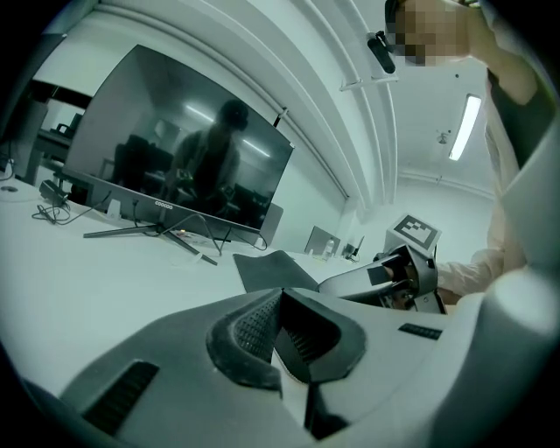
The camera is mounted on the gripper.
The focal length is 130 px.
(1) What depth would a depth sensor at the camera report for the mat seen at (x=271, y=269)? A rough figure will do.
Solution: 17 inches
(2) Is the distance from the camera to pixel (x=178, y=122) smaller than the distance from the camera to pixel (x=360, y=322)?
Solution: No
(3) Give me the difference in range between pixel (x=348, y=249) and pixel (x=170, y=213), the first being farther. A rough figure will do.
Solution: 67 inches
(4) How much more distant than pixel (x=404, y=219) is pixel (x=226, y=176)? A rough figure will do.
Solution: 8 inches
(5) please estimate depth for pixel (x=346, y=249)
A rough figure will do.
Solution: 78 inches
